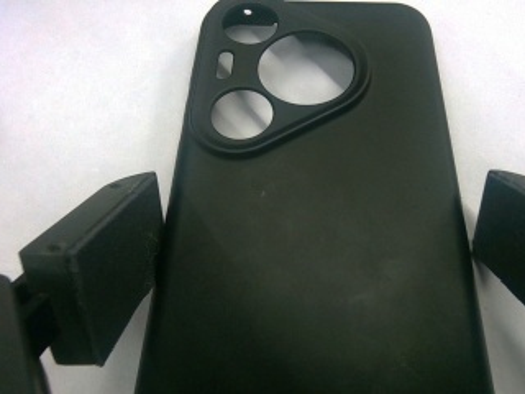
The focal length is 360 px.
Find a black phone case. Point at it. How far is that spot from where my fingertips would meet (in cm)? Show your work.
Where the fingertips would meet: pixel (322, 217), depth: about 11.2 cm
Black phone case: pixel (315, 296), depth: about 7.6 cm
Ahead = object depth - fingertip depth = 7.6 - 11.2 = -3.6 cm
Right of the fingertips: about -0.4 cm
Down from the fingertips: about 1.5 cm
Total distance = sqrt(ahead^2 + right^2 + down^2) = sqrt((-3.6)^2 + (-0.4)^2 + 1.5^2) = 3.9 cm
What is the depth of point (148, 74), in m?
0.122
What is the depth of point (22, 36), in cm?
13.0
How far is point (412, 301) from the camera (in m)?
0.075
